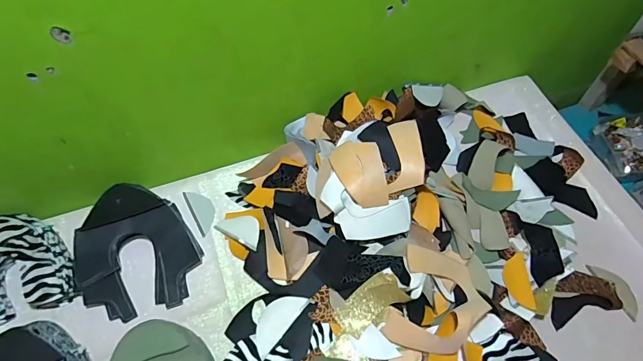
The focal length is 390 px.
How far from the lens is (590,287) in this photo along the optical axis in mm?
637

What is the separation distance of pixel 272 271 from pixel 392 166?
0.274m

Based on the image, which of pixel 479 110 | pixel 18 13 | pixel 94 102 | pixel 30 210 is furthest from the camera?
pixel 479 110

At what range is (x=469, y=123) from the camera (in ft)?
2.730

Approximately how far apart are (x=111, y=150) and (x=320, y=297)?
422 mm

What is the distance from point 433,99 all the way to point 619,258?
0.448m

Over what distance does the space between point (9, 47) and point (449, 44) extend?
70.5 centimetres

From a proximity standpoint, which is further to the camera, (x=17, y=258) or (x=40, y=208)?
(x=40, y=208)

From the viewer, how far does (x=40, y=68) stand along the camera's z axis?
53.0 cm

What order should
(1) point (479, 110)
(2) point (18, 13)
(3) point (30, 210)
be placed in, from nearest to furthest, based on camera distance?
1. (2) point (18, 13)
2. (3) point (30, 210)
3. (1) point (479, 110)

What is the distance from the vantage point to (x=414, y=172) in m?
0.659

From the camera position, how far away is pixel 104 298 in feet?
2.171

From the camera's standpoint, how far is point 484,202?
72.1cm

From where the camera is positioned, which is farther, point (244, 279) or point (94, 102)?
point (244, 279)

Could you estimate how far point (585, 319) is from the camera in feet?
2.029

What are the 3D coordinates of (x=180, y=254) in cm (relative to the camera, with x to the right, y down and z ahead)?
(-24.1, 12.7, 68.8)

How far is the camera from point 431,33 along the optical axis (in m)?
0.750

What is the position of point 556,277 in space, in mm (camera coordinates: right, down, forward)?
(395, 163, 630)

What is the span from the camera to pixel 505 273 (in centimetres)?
65.6

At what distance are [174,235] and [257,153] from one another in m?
0.208

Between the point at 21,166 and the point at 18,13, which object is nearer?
the point at 18,13

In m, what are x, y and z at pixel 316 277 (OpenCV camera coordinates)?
(-0.007, 0.167, 0.670)

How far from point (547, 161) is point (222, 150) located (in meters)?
0.613
